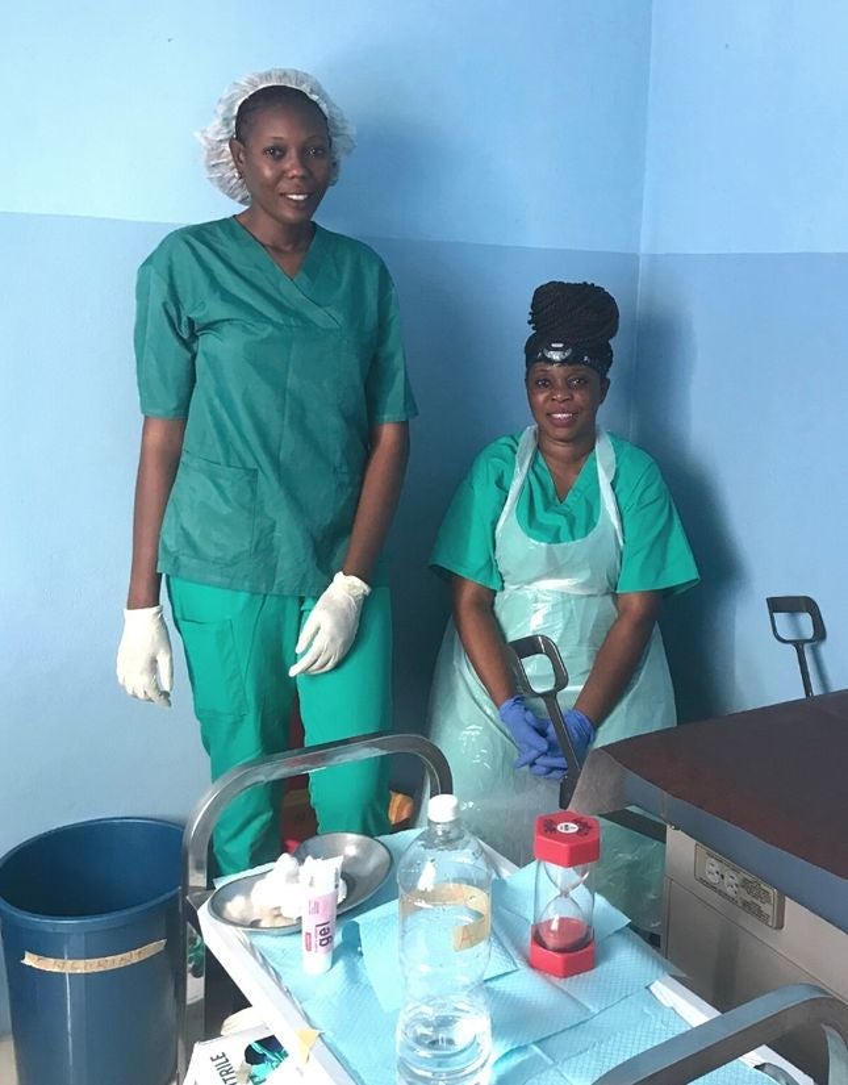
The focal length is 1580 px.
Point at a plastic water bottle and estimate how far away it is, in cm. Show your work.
Location: (443, 952)
Opposite edges: (443, 1084), (446, 795)
Size in pixels = √((446 − 443)² + (1084 − 795)²) = 289 px
Physical size ≈ 30.5 cm
Depth = focal length × physical size / size in pixels = 1580 × 30.5 / 289 = 166.7 cm
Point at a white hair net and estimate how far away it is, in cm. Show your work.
Location: (228, 126)
Opposite edges: (204, 149), (334, 103)
Size in pixels = √((334 − 204)² + (149 − 103)²) = 138 px
Physical size ≈ 19.9 cm
Depth = focal length × physical size / size in pixels = 1580 × 19.9 / 138 = 227.8 cm
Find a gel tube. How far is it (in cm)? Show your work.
Location: (320, 912)
Opposite edges: (316, 975), (322, 859)
Size in pixels = √((322 − 316)² + (975 − 859)²) = 116 px
Physical size ≈ 12.6 cm
Depth = focal length × physical size / size in pixels = 1580 × 12.6 / 116 = 171.6 cm
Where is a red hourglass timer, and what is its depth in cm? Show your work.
Location: (564, 893)
Opposite edges: (560, 977), (568, 810)
Size in pixels = √((568 − 560)² + (977 − 810)²) = 167 px
Physical size ≈ 18.1 cm
Depth = focal length × physical size / size in pixels = 1580 × 18.1 / 167 = 171.2 cm
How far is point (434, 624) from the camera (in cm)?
280.0
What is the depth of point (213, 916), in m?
1.812
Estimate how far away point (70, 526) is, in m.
2.426
